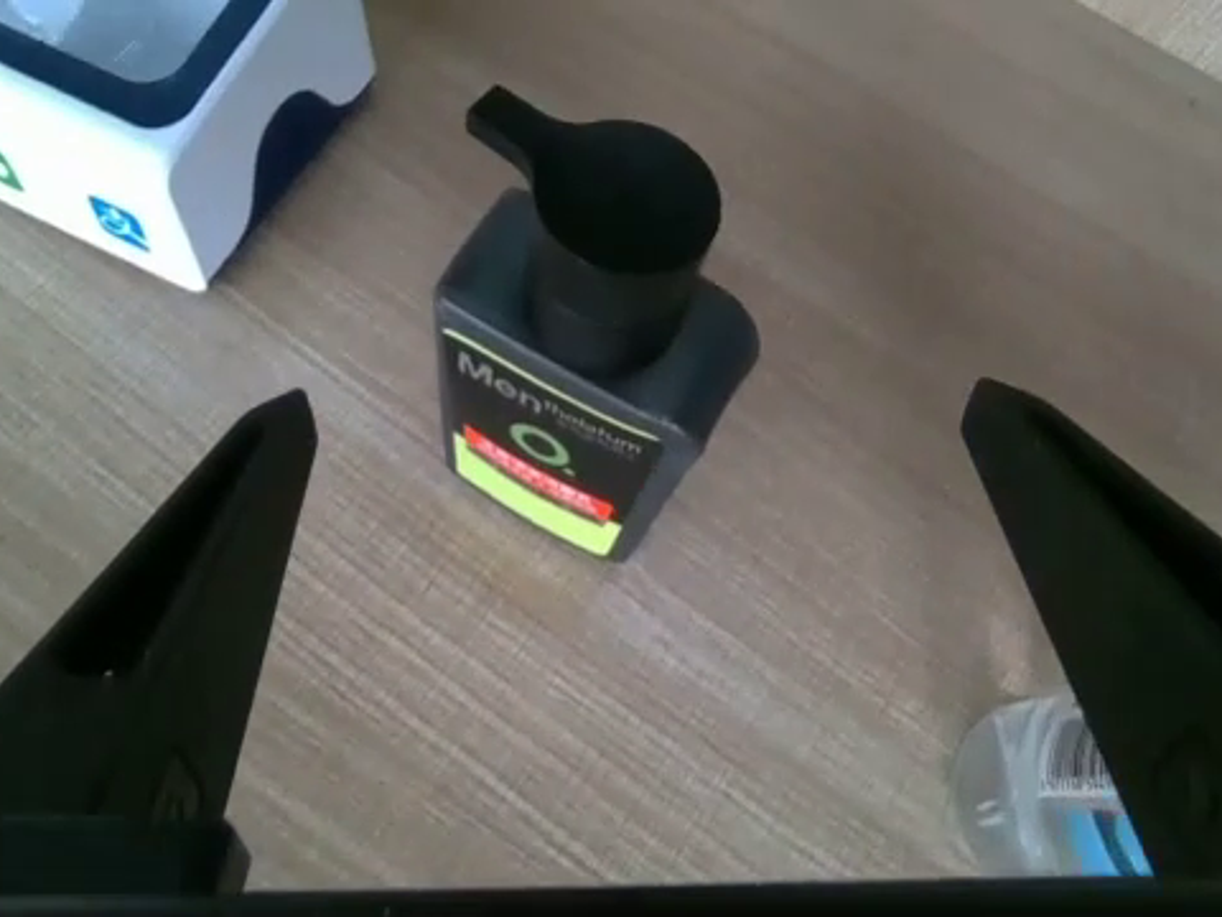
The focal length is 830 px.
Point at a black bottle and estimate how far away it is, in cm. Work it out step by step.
Pixel: (599, 347)
Endpoints: (437, 301), (755, 359)
Size in pixels = sqrt((755 - 437)^2 + (359 - 301)^2) = 323 px
Actual size ≈ 7.1 cm
Depth = focal length * actual size / size in pixels = 830 * 7.1 / 323 = 18.2 cm
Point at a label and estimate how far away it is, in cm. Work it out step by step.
Pixel: (558, 459)
Endpoints: (452, 404), (634, 501)
Size in pixels = sqrt((634 - 452)^2 + (501 - 404)^2) = 206 px
Actual size ≈ 5.1 cm
Depth = focal length * actual size / size in pixels = 830 * 5.1 / 206 = 20.5 cm
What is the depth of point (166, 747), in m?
0.075
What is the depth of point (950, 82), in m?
0.340
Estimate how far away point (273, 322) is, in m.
0.269
